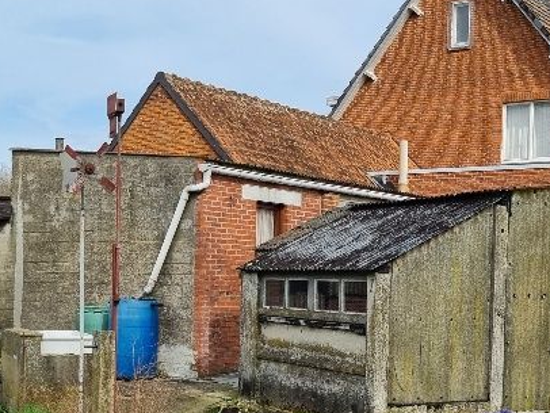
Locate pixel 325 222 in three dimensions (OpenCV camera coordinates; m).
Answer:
(0.77, 0.26, 13.01)

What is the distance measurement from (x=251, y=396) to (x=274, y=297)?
144cm

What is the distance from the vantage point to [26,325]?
15.3m

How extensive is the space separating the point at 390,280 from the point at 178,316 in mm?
5848

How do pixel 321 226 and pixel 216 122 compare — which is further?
pixel 216 122

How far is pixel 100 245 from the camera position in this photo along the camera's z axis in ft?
49.7

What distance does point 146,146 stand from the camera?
1859 centimetres

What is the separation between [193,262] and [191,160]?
5.60 ft

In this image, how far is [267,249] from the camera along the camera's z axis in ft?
43.1

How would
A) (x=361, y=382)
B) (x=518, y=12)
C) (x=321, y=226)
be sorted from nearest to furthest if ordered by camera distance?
(x=361, y=382) < (x=321, y=226) < (x=518, y=12)

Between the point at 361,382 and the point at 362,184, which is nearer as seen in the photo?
the point at 361,382

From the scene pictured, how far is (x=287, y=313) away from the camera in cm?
1130

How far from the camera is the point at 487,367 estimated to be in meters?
9.98

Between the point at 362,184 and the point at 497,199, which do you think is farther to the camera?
the point at 362,184

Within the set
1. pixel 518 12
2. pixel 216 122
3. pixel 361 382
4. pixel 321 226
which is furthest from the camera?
pixel 518 12

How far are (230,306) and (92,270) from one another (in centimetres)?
254

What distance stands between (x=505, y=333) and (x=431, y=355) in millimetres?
985

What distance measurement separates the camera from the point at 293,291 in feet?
37.0

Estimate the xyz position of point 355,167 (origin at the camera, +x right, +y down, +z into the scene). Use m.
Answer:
(1.85, -0.88, 19.82)

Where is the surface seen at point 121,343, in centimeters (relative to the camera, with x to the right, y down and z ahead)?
(-251, 224, 1398)

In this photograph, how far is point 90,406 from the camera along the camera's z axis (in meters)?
8.64

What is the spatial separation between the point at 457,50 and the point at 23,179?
11954 mm

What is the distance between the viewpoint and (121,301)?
14454mm
